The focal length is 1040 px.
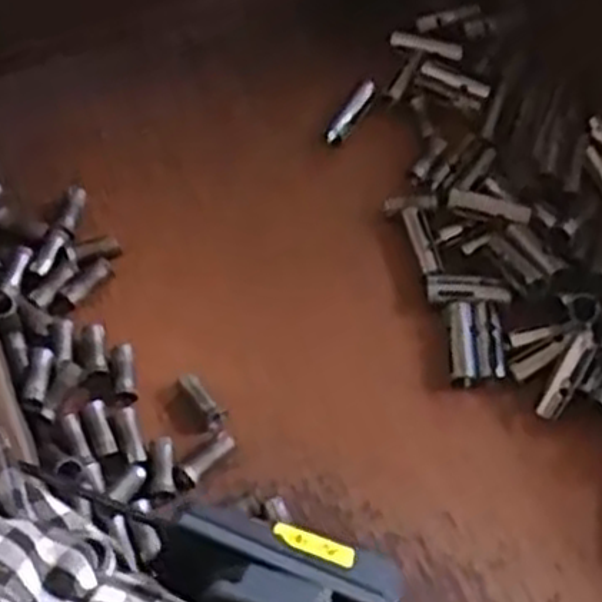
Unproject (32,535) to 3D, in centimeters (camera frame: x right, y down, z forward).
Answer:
(-7.3, 6.4, 27.8)

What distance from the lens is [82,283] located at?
0.46 meters

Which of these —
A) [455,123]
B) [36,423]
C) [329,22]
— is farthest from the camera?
[329,22]

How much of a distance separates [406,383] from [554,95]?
173 mm

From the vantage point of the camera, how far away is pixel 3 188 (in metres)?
0.48

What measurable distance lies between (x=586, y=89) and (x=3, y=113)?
11.79 inches

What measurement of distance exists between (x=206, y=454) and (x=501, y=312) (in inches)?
5.48

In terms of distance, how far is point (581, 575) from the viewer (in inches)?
15.46

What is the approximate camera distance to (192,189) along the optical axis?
0.50m

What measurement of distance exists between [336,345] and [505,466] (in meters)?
0.09

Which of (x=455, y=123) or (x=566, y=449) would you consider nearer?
(x=566, y=449)

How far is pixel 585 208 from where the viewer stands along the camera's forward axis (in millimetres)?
458

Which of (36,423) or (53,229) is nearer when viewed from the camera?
(36,423)

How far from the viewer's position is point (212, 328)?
0.45 metres

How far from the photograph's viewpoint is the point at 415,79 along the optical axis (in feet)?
1.71

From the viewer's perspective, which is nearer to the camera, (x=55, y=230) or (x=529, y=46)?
(x=55, y=230)

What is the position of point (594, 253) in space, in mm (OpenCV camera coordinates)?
(124, -20, 442)

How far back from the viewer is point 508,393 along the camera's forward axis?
1.421 feet

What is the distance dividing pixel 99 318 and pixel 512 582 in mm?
206

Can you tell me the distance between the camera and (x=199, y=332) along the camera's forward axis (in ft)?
1.48

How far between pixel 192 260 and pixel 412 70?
150 mm

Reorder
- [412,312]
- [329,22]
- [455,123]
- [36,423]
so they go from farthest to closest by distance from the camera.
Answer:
[329,22] → [455,123] → [412,312] → [36,423]

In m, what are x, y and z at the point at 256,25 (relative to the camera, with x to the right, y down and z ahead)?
(-0.024, -0.151, 0.583)
